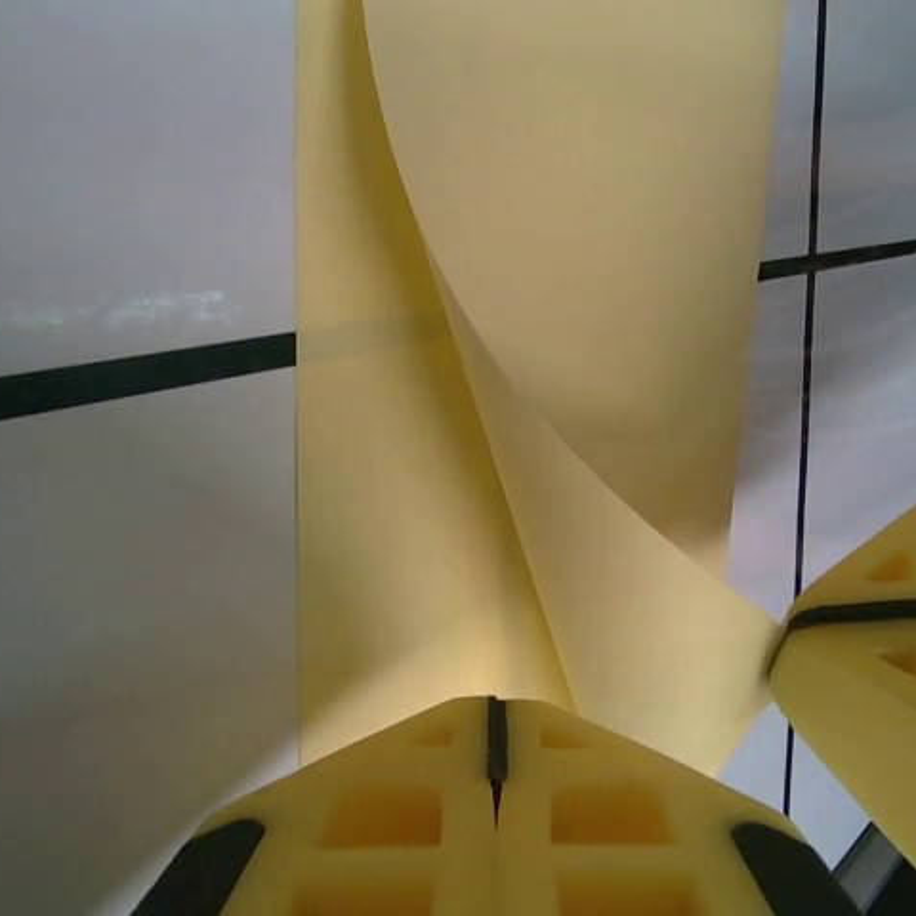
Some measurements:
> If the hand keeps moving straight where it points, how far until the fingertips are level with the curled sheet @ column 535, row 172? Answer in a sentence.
In the gripper's forward direction, the gap from the tips to the curled sheet @ column 535, row 172 measures 47 mm.
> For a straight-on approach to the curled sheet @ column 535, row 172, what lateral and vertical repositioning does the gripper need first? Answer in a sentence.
To center the curled sheet @ column 535, row 172 on the tool axis, the gripper moves 5 mm right and 61 mm up.
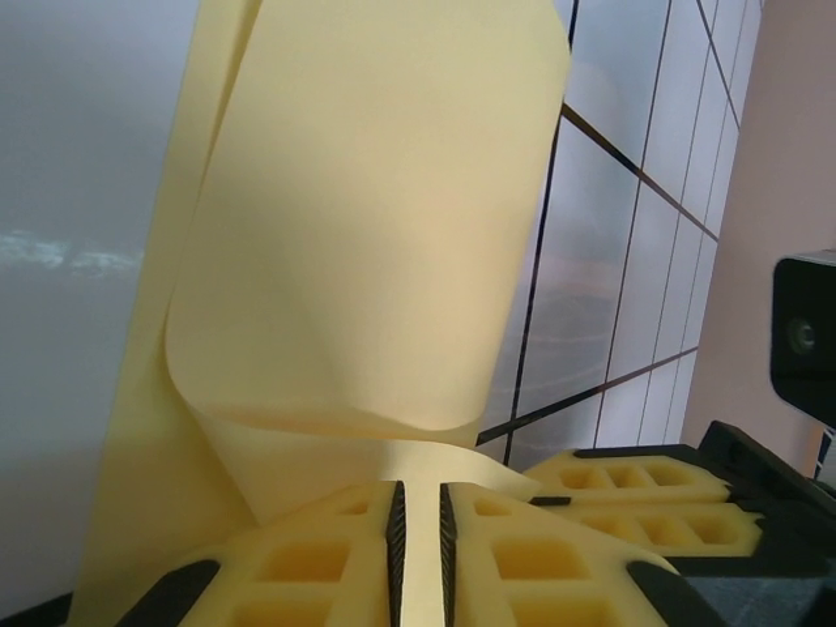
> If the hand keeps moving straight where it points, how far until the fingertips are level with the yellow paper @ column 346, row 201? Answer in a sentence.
In the gripper's forward direction, the gap from the tips to the yellow paper @ column 346, row 201 measures 21 mm.
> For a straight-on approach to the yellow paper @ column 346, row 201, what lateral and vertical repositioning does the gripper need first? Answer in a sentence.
To center the yellow paper @ column 346, row 201 on the tool axis, the gripper moves 14 mm left and 50 mm up.
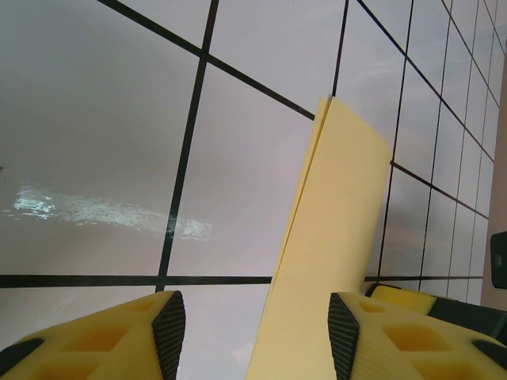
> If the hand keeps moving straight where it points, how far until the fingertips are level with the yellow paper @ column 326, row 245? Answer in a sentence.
In the gripper's forward direction, the gap from the tips to the yellow paper @ column 326, row 245 measures 103 mm.
